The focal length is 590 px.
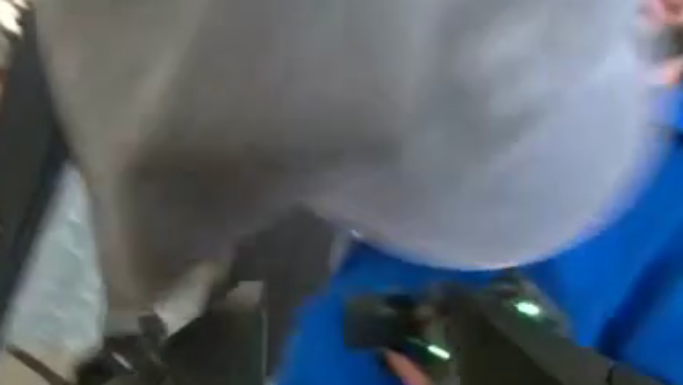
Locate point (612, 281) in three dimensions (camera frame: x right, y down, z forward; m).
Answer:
(0.309, 0.103, 0.682)

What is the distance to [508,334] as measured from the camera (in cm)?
8.4

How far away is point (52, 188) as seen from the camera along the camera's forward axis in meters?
0.445

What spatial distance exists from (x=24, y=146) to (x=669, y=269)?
663mm

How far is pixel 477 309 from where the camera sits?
9.5 centimetres

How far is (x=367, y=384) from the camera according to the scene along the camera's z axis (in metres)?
0.722

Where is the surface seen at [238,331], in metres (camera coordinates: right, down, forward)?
(-0.015, 0.020, 0.082)

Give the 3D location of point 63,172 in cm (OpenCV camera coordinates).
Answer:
(-21.6, -1.6, 44.8)

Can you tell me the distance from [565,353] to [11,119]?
43.2 cm

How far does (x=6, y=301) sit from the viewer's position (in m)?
0.449

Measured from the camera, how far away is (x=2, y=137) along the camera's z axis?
0.411 meters

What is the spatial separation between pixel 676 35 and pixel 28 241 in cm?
71.7

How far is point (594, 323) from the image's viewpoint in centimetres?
68.1

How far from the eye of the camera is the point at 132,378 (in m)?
0.067

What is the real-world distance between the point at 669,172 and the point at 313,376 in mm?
492

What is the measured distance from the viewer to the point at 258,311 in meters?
0.091

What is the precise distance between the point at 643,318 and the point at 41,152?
2.079 feet
